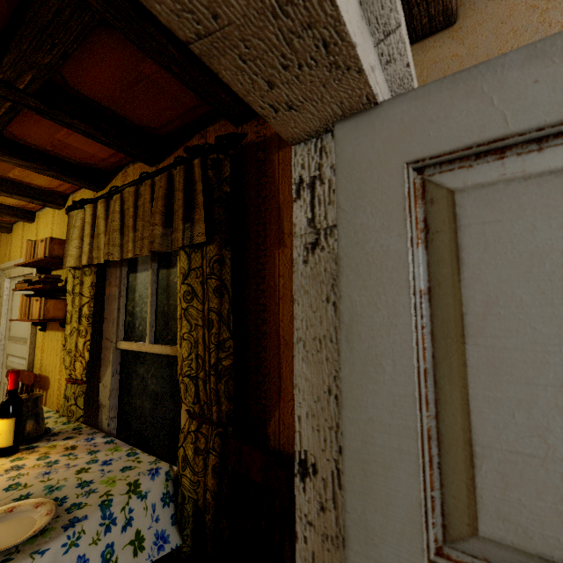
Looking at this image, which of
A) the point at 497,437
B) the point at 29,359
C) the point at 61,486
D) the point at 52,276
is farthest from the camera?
the point at 29,359

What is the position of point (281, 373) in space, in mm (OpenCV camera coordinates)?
(2, 449, 1375)

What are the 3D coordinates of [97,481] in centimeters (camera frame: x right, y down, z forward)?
(-90, 98, 138)

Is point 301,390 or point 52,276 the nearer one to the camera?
point 301,390

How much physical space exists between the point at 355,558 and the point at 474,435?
0.33m

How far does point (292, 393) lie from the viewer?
133 centimetres

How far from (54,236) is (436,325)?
379 cm

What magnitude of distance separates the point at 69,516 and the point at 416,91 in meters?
1.83

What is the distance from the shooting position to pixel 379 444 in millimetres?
518

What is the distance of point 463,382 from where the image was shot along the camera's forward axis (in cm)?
46

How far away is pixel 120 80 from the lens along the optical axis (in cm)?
150

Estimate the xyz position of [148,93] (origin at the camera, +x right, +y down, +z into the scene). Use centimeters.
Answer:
(-75, -106, 159)

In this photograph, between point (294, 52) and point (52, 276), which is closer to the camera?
point (294, 52)

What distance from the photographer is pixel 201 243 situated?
156 centimetres

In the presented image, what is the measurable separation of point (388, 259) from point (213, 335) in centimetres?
107

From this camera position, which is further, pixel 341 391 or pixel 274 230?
pixel 274 230

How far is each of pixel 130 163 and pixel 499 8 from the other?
2.42 meters

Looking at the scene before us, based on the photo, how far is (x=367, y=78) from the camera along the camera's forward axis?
0.51 meters

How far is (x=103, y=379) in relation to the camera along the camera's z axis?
222cm

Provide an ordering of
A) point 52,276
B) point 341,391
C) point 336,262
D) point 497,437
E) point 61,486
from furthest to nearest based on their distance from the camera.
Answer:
1. point 52,276
2. point 61,486
3. point 336,262
4. point 341,391
5. point 497,437

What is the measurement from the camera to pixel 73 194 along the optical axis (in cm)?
289

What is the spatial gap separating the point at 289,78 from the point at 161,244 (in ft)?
4.43

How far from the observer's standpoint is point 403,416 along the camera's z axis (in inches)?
19.7
